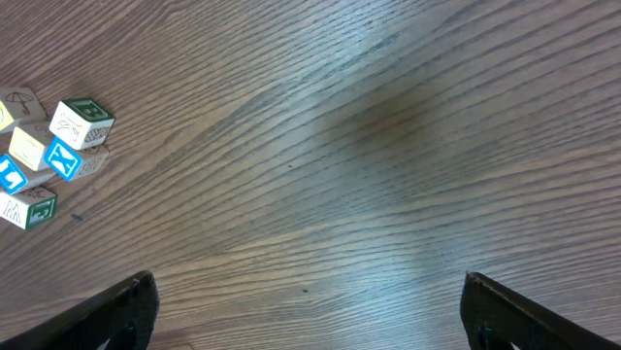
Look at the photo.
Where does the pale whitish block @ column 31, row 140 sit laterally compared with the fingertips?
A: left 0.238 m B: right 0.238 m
A
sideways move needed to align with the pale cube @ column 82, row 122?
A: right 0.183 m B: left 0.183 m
B
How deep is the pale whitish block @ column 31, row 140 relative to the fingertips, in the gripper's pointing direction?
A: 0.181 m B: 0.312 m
A
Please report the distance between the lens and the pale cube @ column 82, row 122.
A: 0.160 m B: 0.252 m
B
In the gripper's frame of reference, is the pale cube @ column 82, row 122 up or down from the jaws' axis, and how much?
Up 0.004 m
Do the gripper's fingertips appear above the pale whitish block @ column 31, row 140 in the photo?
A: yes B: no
B
